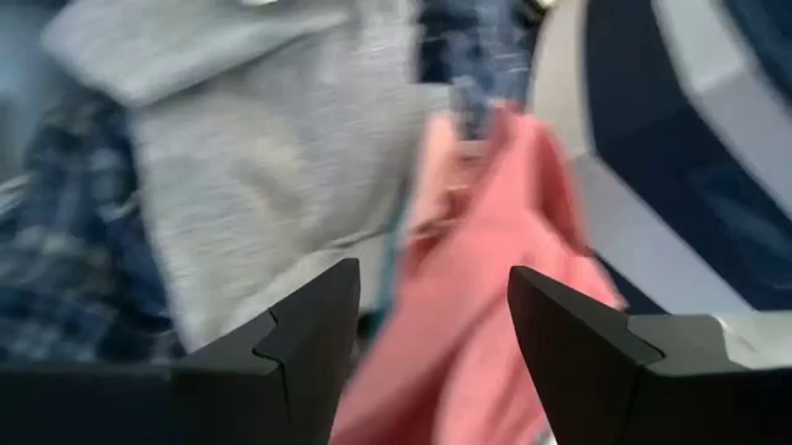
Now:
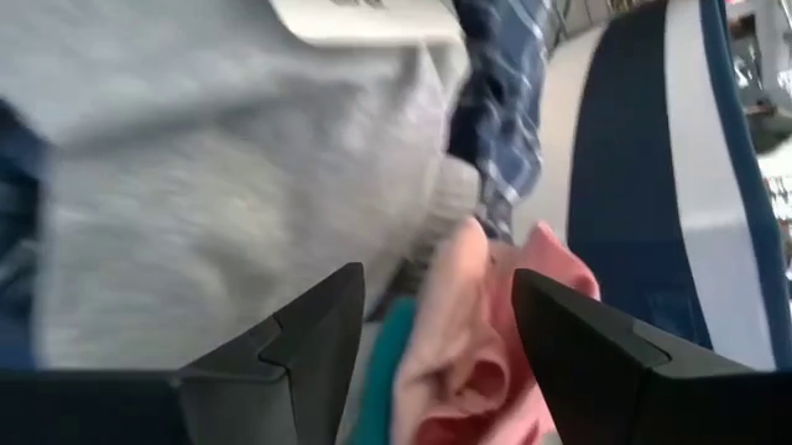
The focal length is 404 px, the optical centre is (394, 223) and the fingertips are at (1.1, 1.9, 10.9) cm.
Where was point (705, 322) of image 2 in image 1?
[759, 186]
